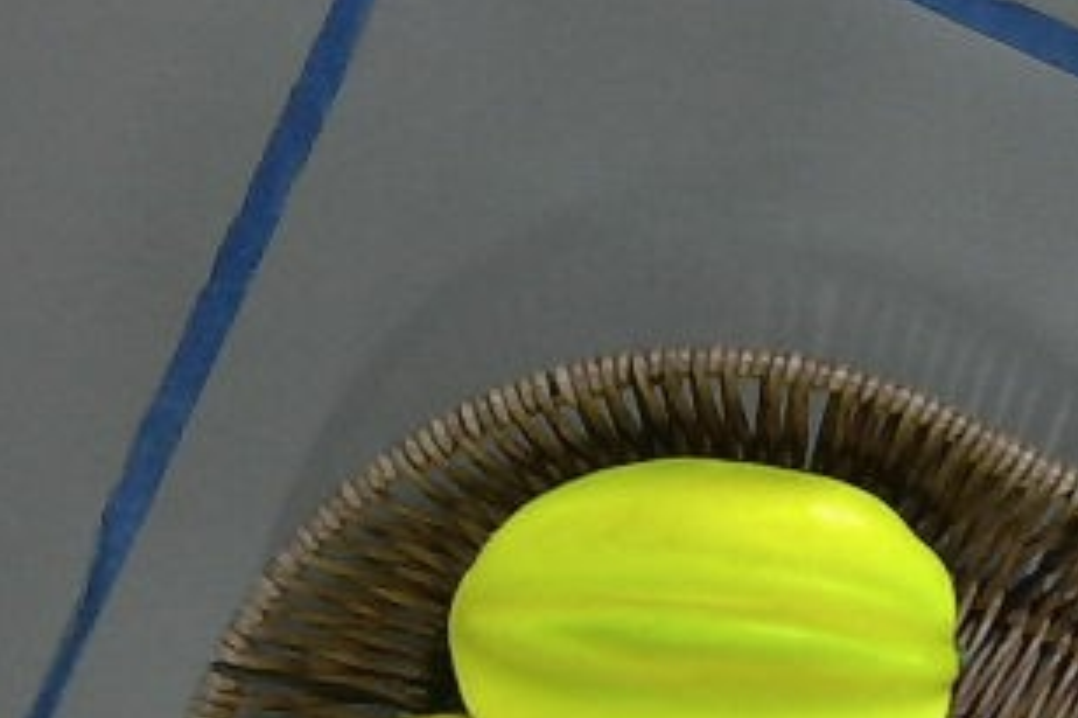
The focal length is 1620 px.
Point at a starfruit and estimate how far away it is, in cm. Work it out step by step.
Location: (708, 642)
Opposite edges: (453, 640), (953, 640)
Size in pixels = 953 - 453 = 500 px
True size ≈ 10.2 cm
Distance = focal length * true size / size in pixels = 1620 * 10.2 / 500 = 33.0 cm
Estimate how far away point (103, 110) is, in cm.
37.8
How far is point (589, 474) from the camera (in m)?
0.36
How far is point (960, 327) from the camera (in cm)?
37.9
